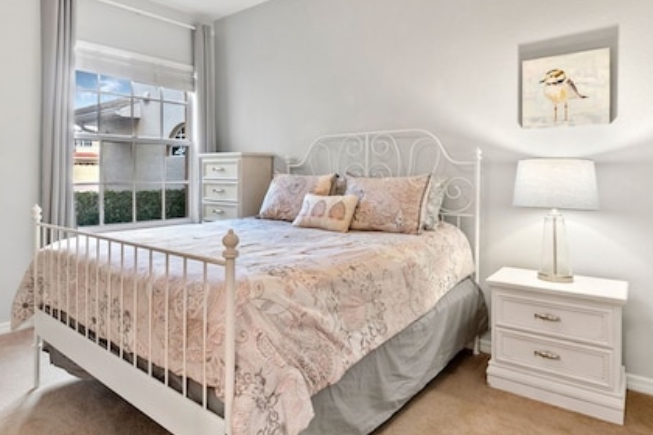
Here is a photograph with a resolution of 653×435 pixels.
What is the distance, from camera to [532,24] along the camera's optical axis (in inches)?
107

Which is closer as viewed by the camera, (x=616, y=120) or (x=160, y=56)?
(x=616, y=120)

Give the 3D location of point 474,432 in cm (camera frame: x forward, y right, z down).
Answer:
(213, 64, 94)

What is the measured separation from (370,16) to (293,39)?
31.8 inches

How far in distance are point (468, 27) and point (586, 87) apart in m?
0.83

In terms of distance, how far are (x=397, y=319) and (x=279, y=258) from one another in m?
0.63

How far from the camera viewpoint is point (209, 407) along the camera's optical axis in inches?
57.1

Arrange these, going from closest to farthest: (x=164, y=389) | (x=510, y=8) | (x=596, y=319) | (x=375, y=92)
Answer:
1. (x=164, y=389)
2. (x=596, y=319)
3. (x=510, y=8)
4. (x=375, y=92)

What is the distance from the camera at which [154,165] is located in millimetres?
4082

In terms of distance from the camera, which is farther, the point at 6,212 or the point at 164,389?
the point at 6,212

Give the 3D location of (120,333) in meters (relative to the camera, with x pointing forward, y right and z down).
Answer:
(1.73, -0.84, 0.46)

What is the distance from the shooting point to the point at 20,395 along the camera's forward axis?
2216mm

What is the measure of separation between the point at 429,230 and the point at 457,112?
889 mm

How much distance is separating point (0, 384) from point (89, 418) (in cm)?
73

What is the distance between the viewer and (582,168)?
2.34m

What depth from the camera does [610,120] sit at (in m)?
2.54

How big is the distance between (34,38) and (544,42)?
3.59 meters

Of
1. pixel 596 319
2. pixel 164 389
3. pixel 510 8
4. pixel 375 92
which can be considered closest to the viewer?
pixel 164 389

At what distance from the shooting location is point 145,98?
3.93 m

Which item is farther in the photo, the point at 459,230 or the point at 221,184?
the point at 221,184

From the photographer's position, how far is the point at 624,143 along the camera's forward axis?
2.52 meters

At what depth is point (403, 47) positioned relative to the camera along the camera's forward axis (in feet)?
10.5

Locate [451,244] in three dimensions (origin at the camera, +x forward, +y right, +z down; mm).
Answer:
(2704, 721, 144)
